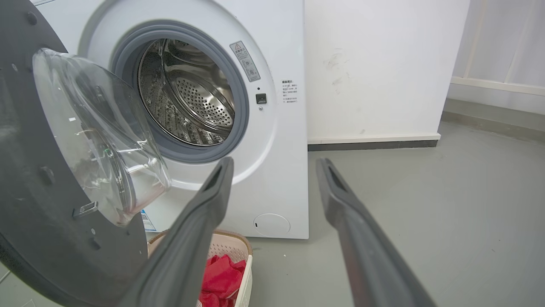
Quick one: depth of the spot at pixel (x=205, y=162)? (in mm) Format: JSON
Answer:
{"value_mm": 582}
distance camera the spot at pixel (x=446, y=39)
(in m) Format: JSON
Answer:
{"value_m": 0.853}
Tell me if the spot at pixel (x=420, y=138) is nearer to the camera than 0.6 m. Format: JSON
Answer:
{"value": false}
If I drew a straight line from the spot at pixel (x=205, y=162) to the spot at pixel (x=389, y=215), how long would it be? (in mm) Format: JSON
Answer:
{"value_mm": 669}
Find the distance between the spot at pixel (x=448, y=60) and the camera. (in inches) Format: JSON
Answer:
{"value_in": 35.1}
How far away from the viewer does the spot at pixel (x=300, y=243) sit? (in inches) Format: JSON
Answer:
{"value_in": 27.5}
